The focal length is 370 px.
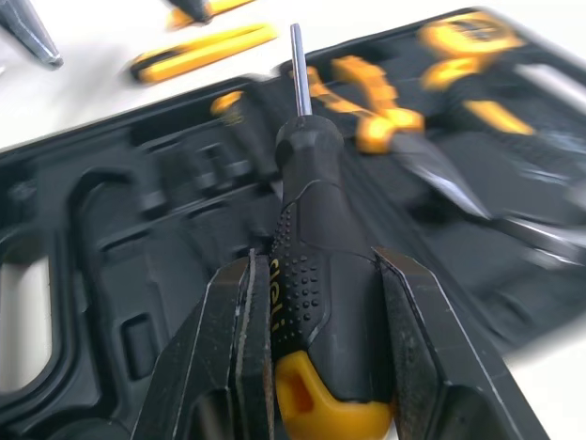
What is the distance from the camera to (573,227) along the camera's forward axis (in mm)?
169

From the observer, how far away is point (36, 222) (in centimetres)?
18.7

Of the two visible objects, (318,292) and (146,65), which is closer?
(318,292)

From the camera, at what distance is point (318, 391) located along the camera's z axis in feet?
0.227

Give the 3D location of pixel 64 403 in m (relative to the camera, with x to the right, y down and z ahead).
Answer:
(-0.089, 0.071, 0.140)

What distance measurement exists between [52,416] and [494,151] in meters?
0.238

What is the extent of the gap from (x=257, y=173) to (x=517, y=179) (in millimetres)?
136

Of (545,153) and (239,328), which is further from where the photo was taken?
(545,153)

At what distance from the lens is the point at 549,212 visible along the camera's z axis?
174 millimetres

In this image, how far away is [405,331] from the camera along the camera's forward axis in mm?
68

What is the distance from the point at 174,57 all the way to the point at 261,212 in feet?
0.614

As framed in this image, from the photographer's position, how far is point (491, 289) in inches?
6.18

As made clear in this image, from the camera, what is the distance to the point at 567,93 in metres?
0.227

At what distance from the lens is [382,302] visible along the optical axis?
82 mm

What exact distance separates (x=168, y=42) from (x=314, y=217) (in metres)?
0.305

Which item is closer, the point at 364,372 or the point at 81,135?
the point at 364,372

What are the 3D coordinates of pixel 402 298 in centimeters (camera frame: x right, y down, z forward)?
(2.1, 1.5, 7.1)

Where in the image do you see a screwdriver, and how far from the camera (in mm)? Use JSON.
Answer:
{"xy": [306, 194], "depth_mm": 108}
